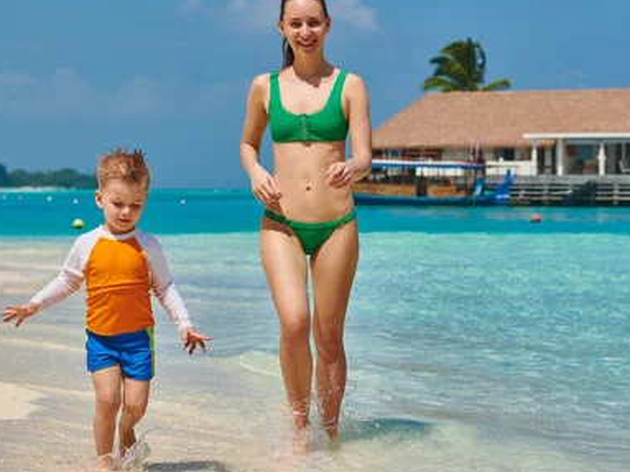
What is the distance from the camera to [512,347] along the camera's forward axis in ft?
28.1

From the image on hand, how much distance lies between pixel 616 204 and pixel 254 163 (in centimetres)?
5382

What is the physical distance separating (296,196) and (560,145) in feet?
183

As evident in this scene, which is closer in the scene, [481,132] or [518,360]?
[518,360]

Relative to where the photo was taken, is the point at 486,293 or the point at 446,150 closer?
the point at 486,293

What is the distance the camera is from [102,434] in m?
4.28

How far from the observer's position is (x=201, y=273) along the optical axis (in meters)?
16.9

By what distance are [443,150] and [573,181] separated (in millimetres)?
8301

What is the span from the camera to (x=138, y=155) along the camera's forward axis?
13.8 ft

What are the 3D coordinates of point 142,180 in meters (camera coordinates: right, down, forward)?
(-0.64, -0.21, 4.18)

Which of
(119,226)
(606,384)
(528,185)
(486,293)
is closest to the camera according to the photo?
(119,226)

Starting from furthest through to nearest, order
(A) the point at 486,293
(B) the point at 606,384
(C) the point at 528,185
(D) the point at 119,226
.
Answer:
(C) the point at 528,185 → (A) the point at 486,293 → (B) the point at 606,384 → (D) the point at 119,226

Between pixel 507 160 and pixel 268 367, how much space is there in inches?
2224

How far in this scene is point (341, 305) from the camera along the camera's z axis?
4740 mm

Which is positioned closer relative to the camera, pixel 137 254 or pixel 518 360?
pixel 137 254

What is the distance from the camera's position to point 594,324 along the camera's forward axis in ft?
33.6

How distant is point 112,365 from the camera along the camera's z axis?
4.15 m

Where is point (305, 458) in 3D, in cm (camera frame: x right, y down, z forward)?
(-4, 93, 469)

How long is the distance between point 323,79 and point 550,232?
2972cm

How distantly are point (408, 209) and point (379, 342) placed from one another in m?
52.4

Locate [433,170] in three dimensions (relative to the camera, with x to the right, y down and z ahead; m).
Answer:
(6.42, -3.57, 60.24)

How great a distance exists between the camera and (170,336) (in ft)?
29.6

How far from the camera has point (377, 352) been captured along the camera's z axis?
27.0 ft
